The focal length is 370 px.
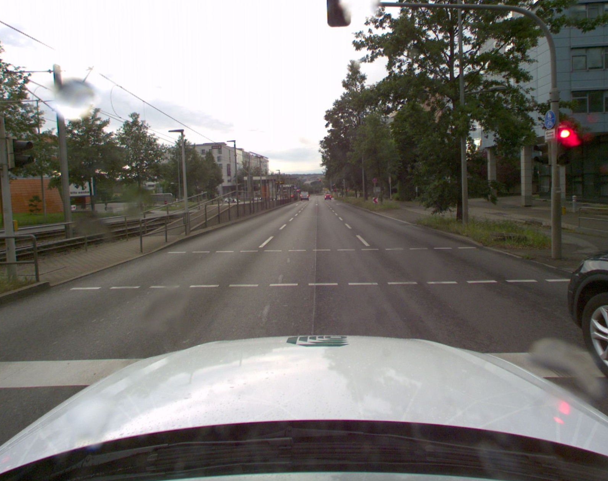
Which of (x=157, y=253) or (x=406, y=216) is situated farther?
(x=406, y=216)

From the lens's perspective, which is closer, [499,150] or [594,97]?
[499,150]

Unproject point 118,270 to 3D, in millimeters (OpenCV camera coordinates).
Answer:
(-4140, 622, 8445)

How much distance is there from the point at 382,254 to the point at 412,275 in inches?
101

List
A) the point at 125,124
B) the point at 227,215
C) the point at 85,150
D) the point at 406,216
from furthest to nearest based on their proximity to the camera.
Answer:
the point at 125,124 > the point at 85,150 > the point at 406,216 > the point at 227,215

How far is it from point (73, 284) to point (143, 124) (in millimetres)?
51911

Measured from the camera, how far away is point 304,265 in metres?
8.26

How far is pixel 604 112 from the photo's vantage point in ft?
90.5

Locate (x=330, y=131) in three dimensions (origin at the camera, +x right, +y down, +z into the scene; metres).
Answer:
(3.23, -13.15, 43.84)

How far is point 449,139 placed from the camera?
54.4ft

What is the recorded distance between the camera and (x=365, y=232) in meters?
15.4

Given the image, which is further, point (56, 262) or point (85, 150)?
point (85, 150)

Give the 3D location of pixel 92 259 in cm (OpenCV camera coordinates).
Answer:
(-549, 47, 983)

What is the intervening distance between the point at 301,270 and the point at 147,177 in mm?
49051

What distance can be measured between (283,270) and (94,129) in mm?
42028

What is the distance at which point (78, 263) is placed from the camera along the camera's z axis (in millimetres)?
9323

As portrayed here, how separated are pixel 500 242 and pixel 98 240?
1413 cm

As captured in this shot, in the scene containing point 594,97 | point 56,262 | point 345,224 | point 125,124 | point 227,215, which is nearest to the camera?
point 56,262

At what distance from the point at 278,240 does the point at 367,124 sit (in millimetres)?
27299

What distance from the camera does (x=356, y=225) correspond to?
18975mm

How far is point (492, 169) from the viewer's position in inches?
1622

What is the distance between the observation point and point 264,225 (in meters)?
20.1

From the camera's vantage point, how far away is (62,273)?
8.04 metres
